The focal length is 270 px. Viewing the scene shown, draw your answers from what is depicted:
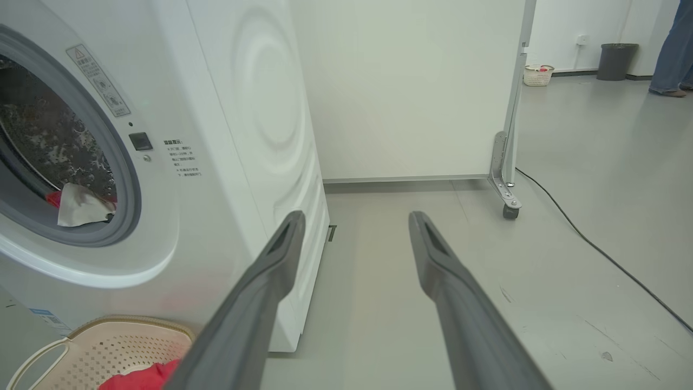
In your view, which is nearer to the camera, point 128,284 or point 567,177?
point 128,284

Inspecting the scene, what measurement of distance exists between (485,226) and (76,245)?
1.038 meters

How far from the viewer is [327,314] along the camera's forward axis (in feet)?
2.215

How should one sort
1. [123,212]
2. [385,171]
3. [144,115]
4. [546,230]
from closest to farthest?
[144,115] < [123,212] < [546,230] < [385,171]

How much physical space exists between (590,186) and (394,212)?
0.772m

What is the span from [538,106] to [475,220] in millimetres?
1669

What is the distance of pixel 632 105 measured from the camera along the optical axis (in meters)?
1.728

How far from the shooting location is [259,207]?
1.397ft

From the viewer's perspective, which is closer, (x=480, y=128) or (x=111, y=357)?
(x=111, y=357)

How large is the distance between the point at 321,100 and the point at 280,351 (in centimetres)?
77.4

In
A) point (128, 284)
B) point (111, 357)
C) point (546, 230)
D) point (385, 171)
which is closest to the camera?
point (128, 284)

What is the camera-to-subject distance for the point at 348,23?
30.68 inches

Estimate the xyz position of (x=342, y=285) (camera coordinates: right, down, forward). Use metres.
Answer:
(0.001, 0.198, 0.752)

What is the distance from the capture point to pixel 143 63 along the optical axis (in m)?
0.265

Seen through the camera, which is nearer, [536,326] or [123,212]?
[123,212]

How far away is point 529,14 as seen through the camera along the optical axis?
0.685 meters

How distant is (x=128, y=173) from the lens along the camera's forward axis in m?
0.364

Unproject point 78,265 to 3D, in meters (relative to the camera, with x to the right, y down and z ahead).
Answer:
(-0.496, 0.096, 0.489)

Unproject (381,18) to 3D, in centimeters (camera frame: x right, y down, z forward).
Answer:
(11.6, -57.1, 76.2)

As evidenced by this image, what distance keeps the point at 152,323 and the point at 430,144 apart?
945 millimetres

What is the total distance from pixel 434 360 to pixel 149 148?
0.623 meters

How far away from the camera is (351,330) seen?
2.077 ft

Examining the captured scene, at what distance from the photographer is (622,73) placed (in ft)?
7.873
